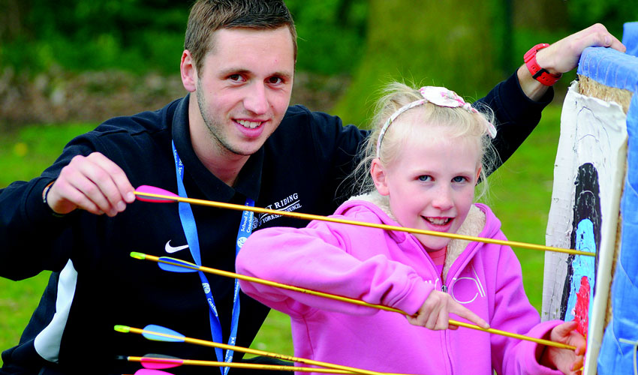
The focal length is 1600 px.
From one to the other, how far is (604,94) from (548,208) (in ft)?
33.9

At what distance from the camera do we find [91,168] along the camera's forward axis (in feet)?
14.1

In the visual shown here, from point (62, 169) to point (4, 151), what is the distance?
14628mm

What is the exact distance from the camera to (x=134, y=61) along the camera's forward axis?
2397 cm

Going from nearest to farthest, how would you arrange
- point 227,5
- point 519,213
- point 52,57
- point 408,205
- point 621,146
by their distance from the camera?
point 621,146
point 408,205
point 227,5
point 519,213
point 52,57

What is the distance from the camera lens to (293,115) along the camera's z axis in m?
6.39

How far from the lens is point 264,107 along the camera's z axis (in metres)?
5.46

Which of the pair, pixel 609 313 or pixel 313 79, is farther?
pixel 313 79

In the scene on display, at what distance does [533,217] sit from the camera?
13.7m

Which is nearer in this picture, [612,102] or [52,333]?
[612,102]

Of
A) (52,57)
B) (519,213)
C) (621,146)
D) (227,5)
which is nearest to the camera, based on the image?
(621,146)

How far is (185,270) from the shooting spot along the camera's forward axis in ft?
15.8

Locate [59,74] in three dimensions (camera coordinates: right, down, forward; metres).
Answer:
(-3.62, -1.58, 22.30)

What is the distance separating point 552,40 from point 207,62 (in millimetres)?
19944

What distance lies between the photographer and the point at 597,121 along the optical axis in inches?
166

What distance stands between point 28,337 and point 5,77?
1559cm

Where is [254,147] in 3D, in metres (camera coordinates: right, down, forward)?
(-0.23, -0.14, 5.59)

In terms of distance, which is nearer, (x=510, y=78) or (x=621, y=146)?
(x=621, y=146)

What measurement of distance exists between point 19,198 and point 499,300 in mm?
1501

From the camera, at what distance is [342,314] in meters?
4.71

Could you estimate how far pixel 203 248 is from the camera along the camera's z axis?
219 inches

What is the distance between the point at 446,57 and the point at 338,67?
6.54m

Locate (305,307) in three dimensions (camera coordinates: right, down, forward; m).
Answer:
(-0.04, 0.35, 4.66)
